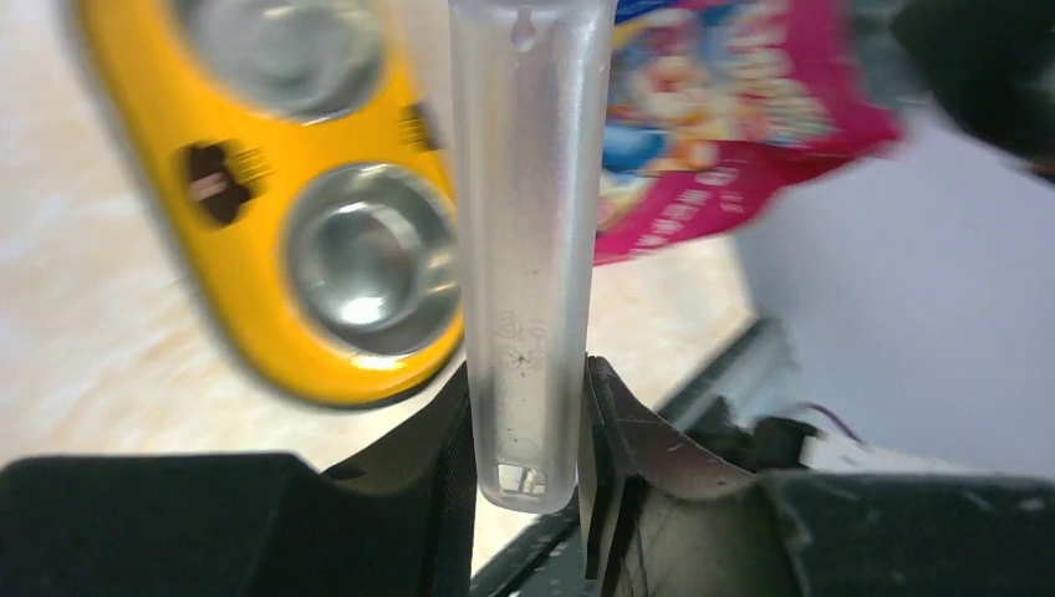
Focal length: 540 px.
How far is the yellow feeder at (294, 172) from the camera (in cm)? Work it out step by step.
Physical size ≈ 18.8 cm
Edges: (172, 228), (423, 113)
Apparent size = √((423 - 172)² + (228 - 113)²) = 276 px
Depth = focal length × physical size / apparent size = 540 × 18.8 / 276 = 36.8 cm
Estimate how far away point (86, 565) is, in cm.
2.9
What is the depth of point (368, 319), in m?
0.41
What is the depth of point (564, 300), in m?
0.10
